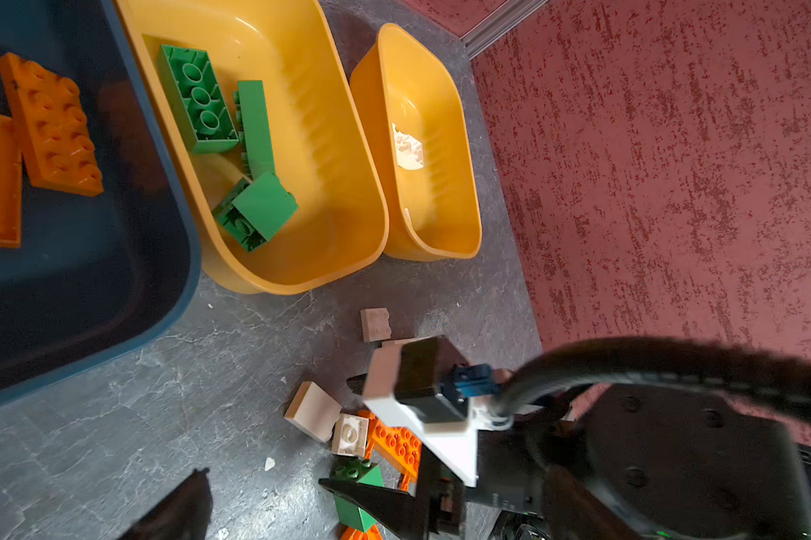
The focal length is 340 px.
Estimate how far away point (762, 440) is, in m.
0.133
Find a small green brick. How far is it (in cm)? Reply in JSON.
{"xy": [259, 206], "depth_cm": 22.3}
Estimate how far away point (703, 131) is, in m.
0.529
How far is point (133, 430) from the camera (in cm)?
20.4
